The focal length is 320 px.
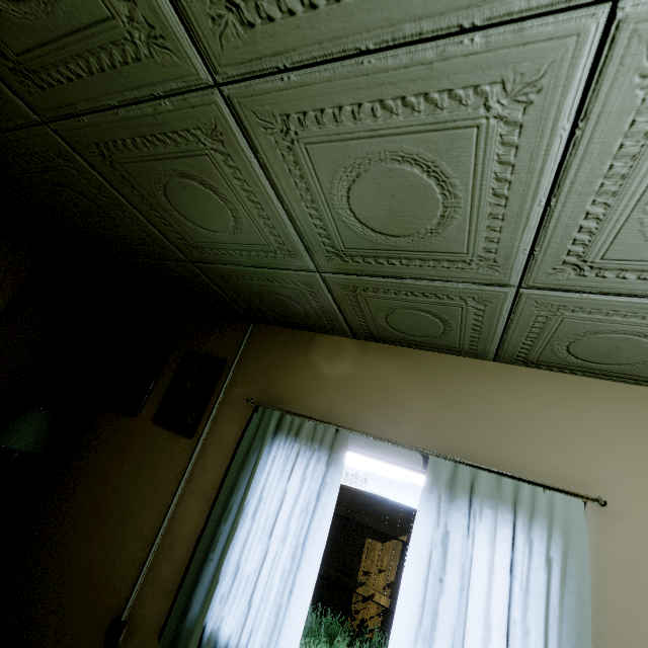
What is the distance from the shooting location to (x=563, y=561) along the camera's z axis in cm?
162

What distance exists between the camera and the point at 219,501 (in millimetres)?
2297

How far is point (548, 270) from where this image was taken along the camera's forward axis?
130 centimetres

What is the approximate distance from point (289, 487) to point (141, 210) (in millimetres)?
1968

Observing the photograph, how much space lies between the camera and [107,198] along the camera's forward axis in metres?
1.85

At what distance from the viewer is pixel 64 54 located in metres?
1.10

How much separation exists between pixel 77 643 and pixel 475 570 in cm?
267

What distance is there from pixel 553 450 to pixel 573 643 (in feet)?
2.80

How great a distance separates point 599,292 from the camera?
4.34 ft

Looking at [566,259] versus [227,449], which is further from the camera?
[227,449]

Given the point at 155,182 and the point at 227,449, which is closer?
the point at 155,182

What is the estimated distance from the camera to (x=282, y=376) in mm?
2670

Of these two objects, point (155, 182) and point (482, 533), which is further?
point (482, 533)

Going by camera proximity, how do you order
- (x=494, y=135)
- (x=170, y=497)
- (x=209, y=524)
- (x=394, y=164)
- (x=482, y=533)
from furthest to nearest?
(x=170, y=497)
(x=209, y=524)
(x=482, y=533)
(x=394, y=164)
(x=494, y=135)

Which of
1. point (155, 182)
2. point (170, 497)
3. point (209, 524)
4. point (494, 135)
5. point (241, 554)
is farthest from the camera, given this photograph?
point (170, 497)

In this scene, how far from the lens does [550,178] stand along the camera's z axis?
970 millimetres

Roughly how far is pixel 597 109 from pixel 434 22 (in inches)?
17.6

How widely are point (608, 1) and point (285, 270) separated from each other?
5.19 ft

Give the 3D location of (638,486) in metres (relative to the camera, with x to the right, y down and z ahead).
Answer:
(1.65, 0.85, 1.70)

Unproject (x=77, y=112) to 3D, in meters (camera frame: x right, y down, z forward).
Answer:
(-1.01, -0.86, 1.32)

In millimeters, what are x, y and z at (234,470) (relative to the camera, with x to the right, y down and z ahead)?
(-656, 1071, 2371)

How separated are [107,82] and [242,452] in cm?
222

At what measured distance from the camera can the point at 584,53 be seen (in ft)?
2.31
